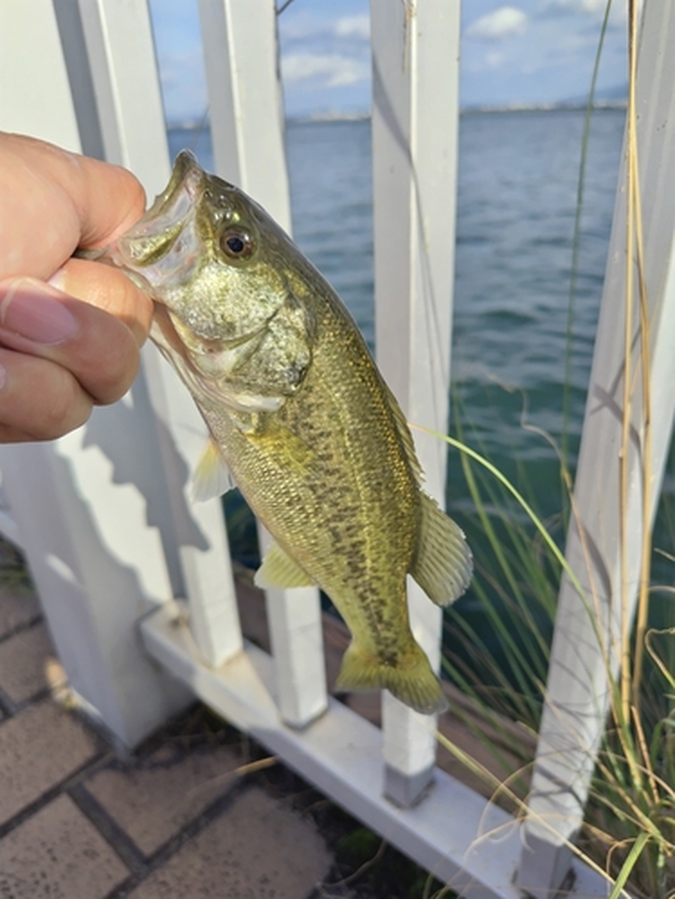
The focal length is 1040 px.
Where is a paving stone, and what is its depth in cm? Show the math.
Location: (162, 792)
Endpoints: (107, 811), (240, 763)
Size in the image = √((240 − 107)² + (811 − 763)²) = 141 px
Actual size ≈ 13.0 cm
Depth = focal length × actual size / size in the image = 1040 × 13.0 / 141 = 95.9 cm
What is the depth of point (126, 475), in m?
0.889
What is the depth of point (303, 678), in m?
0.847
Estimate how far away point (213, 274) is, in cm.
49.2
